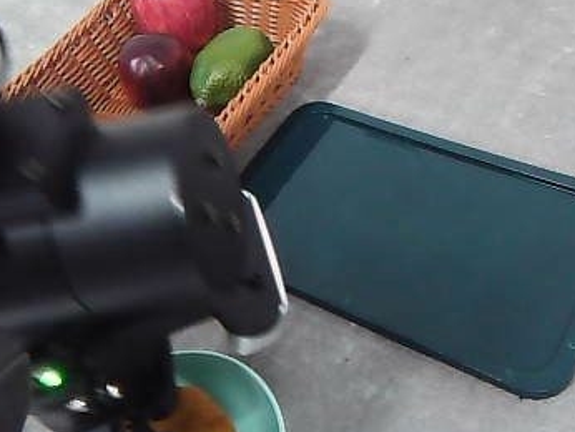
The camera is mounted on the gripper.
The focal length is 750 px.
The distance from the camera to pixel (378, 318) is 0.47 metres.
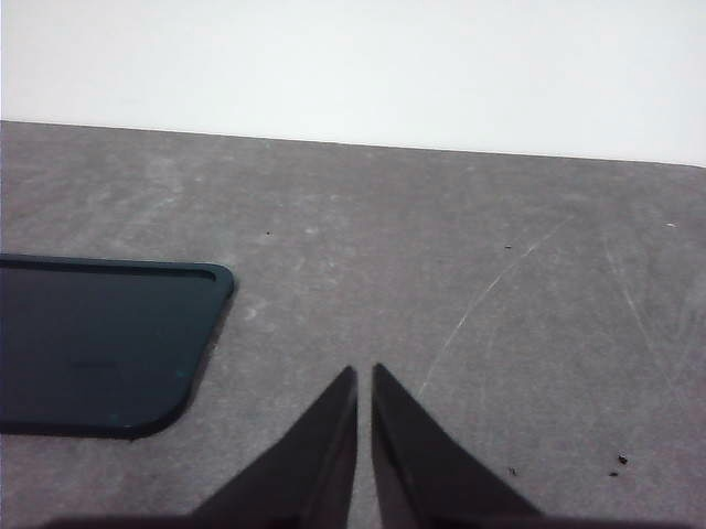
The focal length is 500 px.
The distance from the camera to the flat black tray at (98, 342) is 0.31 metres.
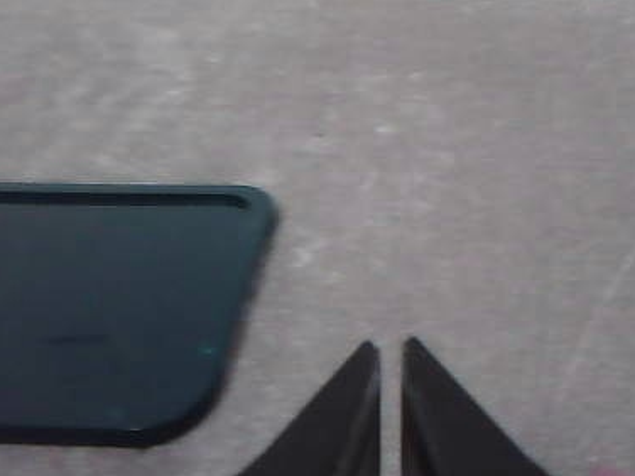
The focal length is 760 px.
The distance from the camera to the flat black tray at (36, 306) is 0.34 metres.
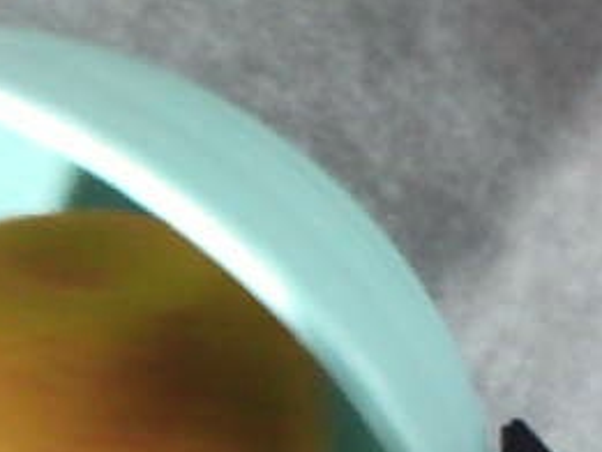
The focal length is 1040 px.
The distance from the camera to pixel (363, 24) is 0.13 metres.
